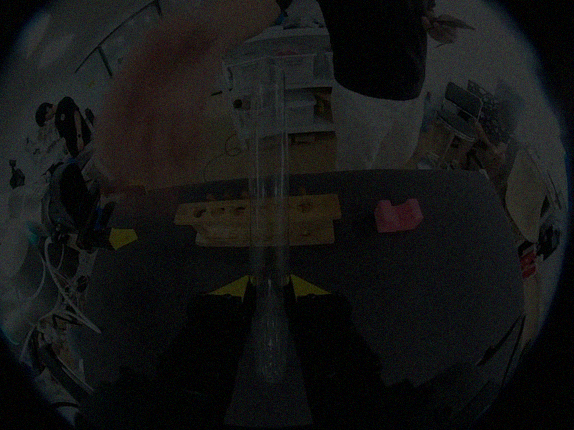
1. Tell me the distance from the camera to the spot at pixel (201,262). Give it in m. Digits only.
0.308
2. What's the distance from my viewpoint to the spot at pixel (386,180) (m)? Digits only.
0.347
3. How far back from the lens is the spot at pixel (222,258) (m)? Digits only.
0.307
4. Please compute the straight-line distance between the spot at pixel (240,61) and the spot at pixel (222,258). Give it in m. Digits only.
1.334
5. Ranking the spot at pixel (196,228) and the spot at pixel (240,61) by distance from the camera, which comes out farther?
spot at pixel (240,61)
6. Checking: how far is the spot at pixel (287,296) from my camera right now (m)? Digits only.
0.096
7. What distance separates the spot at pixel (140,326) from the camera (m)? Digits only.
0.240
